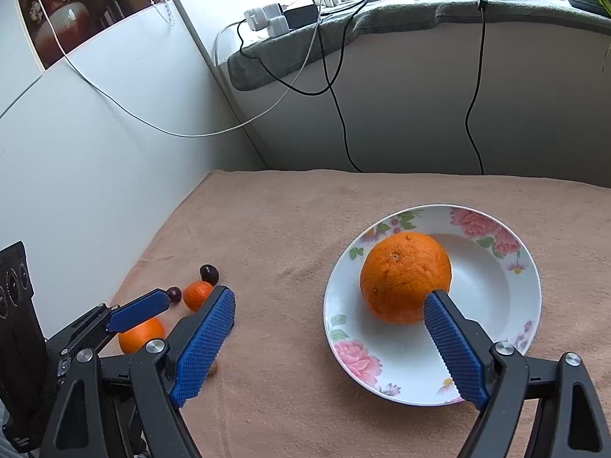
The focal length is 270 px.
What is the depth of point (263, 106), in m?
0.524
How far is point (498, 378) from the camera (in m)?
0.057
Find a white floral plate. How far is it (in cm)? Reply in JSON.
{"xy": [395, 360], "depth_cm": 18.2}
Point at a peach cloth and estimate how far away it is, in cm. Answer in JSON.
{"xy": [285, 430], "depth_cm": 17.4}
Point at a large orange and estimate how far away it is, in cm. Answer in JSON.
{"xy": [408, 265], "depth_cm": 18.1}
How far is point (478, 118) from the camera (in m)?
0.355
